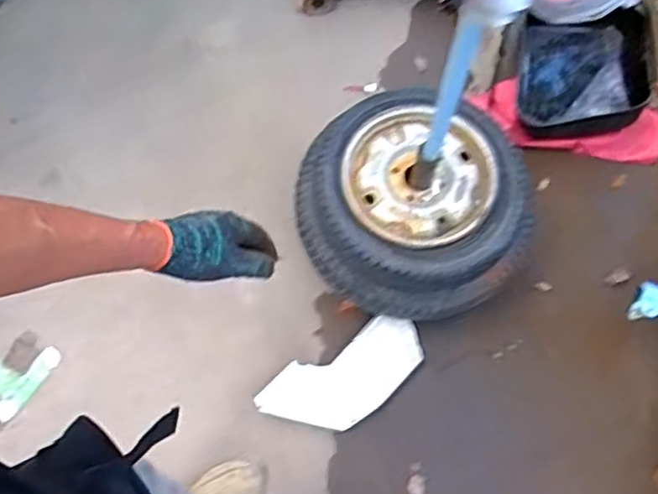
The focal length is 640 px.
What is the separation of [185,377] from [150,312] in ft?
0.663

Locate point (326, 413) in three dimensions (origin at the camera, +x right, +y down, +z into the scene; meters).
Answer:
(-0.005, 0.393, 1.500)

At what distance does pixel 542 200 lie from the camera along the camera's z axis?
1736mm

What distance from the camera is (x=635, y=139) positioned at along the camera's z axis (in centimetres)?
175.0

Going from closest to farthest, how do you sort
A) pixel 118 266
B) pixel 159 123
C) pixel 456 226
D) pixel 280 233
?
pixel 118 266
pixel 456 226
pixel 280 233
pixel 159 123

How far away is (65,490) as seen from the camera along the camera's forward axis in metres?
0.523

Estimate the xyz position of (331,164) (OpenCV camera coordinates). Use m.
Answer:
(0.004, -0.184, 1.421)

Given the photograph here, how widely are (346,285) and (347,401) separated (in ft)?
0.956

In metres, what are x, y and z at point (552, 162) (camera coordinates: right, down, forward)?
(0.611, -0.232, 1.756)

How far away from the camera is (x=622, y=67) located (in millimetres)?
1812

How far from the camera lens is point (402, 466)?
1461 millimetres

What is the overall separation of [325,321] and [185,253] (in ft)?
3.219

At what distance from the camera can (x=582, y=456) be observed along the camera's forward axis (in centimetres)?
146.4

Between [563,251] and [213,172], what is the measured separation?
976mm

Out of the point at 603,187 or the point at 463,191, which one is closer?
the point at 463,191

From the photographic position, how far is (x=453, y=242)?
135.7 centimetres

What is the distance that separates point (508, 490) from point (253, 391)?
2.034 ft

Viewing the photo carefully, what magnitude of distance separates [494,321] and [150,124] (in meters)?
1.133

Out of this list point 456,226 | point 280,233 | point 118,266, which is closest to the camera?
point 118,266

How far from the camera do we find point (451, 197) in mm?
1385

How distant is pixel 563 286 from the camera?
1641 mm

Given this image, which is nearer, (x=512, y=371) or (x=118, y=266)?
(x=118, y=266)

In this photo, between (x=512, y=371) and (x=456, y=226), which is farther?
(x=512, y=371)
